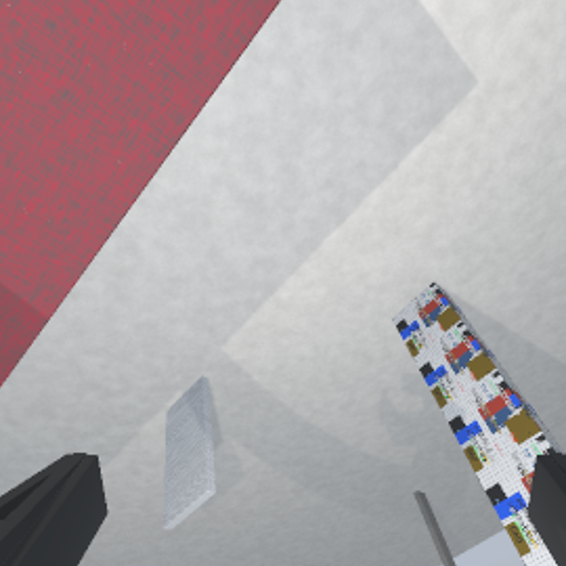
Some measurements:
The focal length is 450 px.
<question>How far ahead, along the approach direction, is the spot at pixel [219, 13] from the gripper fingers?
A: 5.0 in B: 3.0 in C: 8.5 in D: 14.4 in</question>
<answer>D</answer>
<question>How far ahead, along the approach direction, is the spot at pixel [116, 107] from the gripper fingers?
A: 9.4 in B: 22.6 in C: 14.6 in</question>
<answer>C</answer>
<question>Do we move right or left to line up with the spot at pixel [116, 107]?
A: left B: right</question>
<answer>A</answer>
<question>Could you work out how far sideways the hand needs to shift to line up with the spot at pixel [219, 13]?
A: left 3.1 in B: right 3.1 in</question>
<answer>A</answer>
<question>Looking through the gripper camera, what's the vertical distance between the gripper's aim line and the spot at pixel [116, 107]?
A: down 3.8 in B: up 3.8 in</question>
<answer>B</answer>
